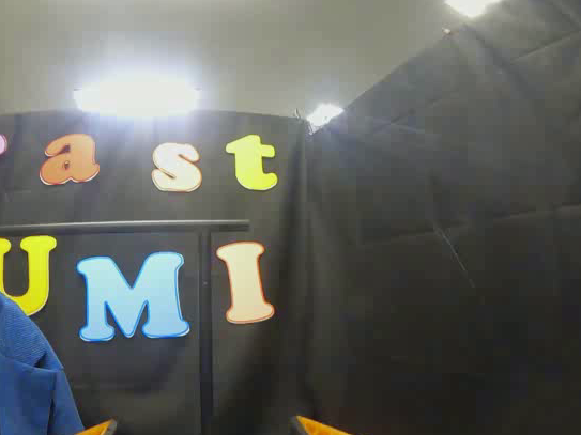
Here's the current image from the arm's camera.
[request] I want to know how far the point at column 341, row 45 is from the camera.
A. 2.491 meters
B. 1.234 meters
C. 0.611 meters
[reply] A
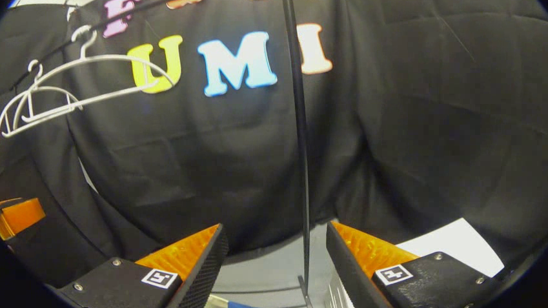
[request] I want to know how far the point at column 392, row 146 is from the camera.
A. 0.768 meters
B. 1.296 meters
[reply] A
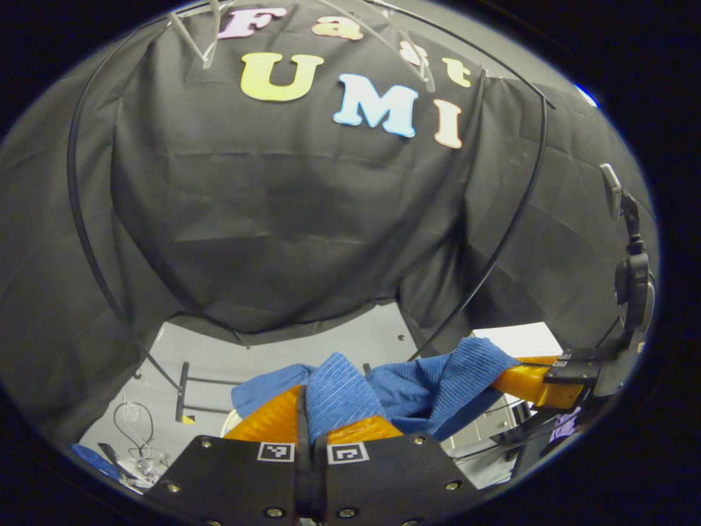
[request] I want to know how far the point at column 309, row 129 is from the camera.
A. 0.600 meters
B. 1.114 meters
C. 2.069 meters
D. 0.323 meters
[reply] A
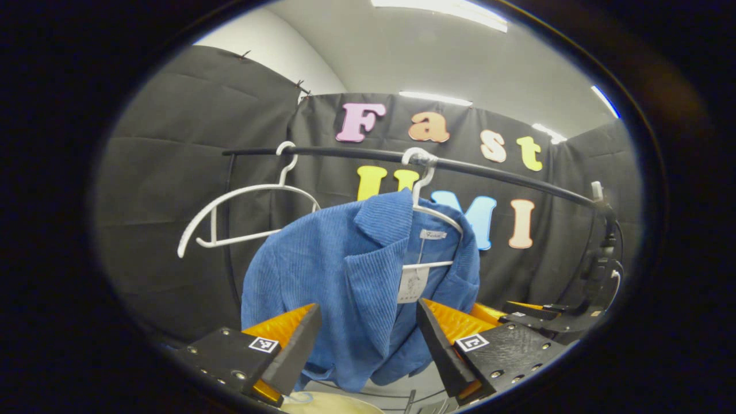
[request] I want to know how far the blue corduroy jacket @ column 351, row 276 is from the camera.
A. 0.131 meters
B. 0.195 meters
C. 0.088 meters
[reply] B
